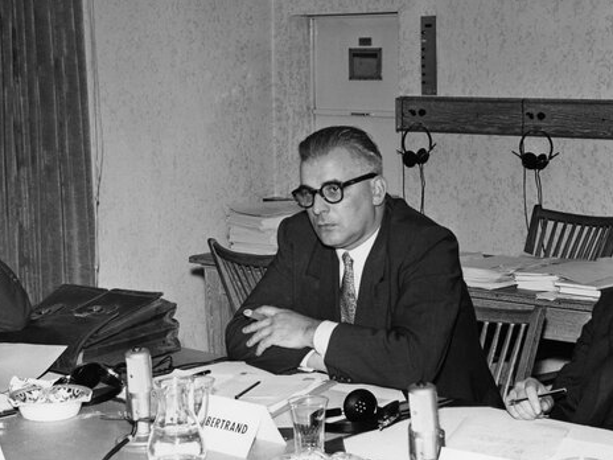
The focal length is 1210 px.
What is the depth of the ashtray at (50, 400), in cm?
253.1
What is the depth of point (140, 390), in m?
2.391
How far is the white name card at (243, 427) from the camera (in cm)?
225.8
